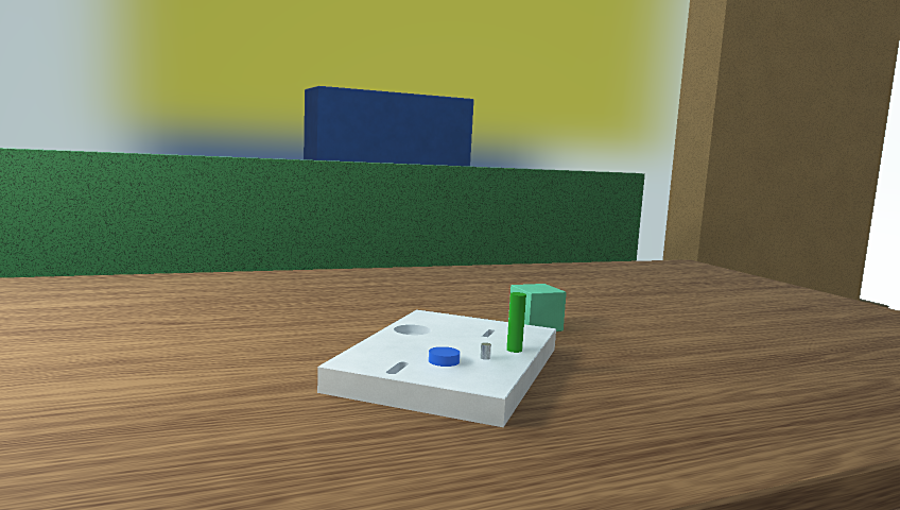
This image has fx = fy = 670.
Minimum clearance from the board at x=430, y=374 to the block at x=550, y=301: 35 millimeters
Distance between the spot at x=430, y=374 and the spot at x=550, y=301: 198 millimeters
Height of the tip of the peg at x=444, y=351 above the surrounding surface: 7 millimeters
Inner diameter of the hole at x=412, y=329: 28 millimeters
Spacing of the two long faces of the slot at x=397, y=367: 7 millimeters
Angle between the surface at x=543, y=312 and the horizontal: 90°
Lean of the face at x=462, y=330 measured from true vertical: 90°
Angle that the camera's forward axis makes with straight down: 81°
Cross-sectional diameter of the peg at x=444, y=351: 20 millimeters
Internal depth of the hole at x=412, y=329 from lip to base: 7 millimeters
